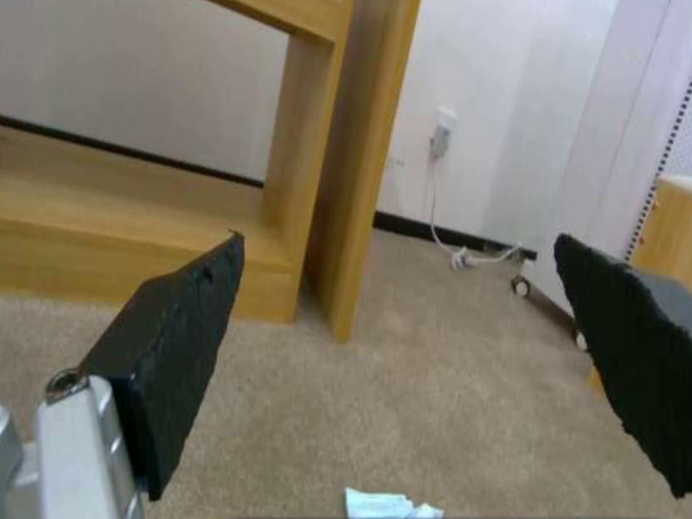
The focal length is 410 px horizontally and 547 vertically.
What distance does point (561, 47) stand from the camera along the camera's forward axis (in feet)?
5.093

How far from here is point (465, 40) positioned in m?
1.431

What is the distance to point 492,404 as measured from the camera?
776mm

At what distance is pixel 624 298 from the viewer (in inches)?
3.82

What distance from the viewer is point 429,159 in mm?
1524

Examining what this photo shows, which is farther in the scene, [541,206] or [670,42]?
[541,206]

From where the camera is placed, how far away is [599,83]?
116.3 centimetres

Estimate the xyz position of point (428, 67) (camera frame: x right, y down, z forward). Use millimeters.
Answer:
(292, -511, 1420)

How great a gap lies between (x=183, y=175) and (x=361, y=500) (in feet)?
2.418

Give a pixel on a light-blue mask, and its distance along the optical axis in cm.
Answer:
(387, 506), 49.7 cm

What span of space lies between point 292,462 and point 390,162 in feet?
3.567

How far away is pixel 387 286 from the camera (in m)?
1.093

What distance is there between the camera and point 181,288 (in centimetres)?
9.3

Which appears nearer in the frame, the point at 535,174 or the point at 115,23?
the point at 115,23

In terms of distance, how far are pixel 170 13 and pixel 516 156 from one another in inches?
51.33

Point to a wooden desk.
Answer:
(341,120)

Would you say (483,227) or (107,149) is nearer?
(107,149)

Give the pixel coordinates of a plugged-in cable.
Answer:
[462, 260]

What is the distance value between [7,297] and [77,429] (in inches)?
27.91

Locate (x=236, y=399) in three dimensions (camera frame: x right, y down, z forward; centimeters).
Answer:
(-15.7, 15.0, 59.0)
